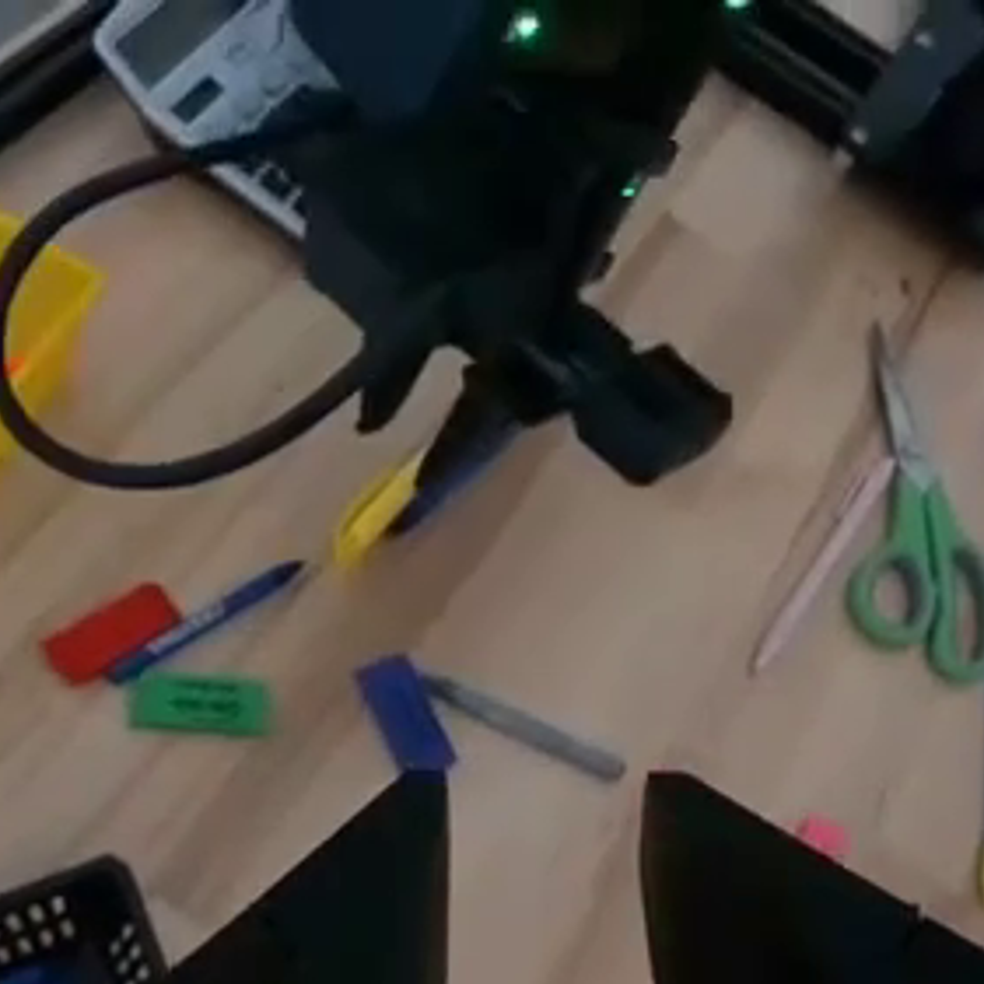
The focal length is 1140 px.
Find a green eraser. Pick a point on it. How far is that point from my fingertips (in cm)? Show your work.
Where the fingertips would meet: pixel (563, 839), depth ≈ 11.0 cm
Green eraser: pixel (183, 702), depth ≈ 41.5 cm
Ahead = object depth − fingertip depth = 41.5 − 11.0 = 30.5 cm
Right of the fingertips ≈ -11.0 cm
Down from the fingertips ≈ 0.3 cm
Distance = √(ahead² + right² + down²) = √(30.5² + (-11.0)² + 0.3²) = 32.4 cm
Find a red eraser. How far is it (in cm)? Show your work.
Position in the image: (82, 649)
Edges: (53, 670), (166, 594)
Apparent size = √((166 − 53)² + (670 − 594)²) = 136 px
Real size ≈ 4.9 cm
Depth = focal length × real size ÷ apparent size = 1140 × 4.9 ÷ 136 = 41.1 cm
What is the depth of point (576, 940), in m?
0.423
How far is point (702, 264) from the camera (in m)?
0.574
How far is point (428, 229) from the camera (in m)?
0.308
